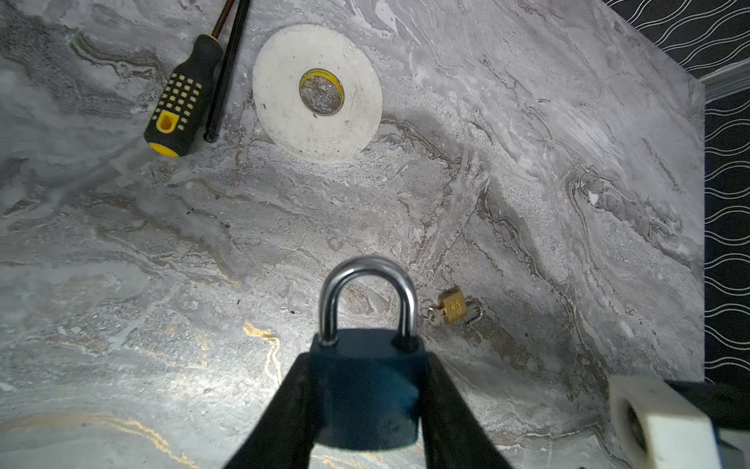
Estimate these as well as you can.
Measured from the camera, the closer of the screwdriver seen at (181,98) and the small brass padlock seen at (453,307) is the screwdriver.
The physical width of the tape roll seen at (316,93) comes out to 11.6 centimetres.
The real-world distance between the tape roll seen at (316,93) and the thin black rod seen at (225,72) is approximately 7.5 centimetres.
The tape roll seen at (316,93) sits 24.4 centimetres from the camera.
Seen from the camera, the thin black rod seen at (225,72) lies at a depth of 21.5 centimetres.
